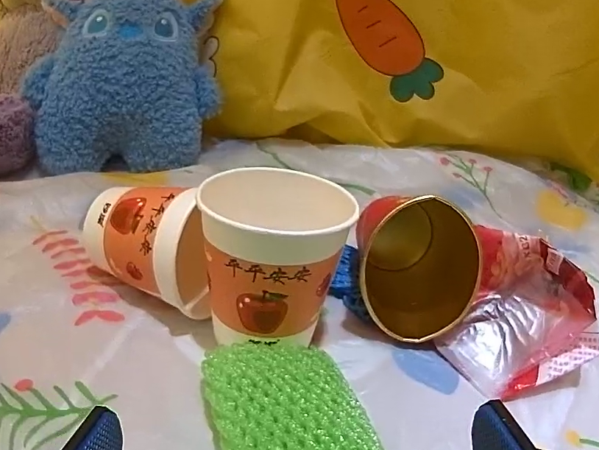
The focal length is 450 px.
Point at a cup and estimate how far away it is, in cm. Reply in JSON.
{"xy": [275, 272], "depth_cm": 18.2}
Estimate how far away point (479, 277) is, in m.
0.221
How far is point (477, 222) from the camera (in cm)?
39.0
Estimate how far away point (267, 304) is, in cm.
19.3
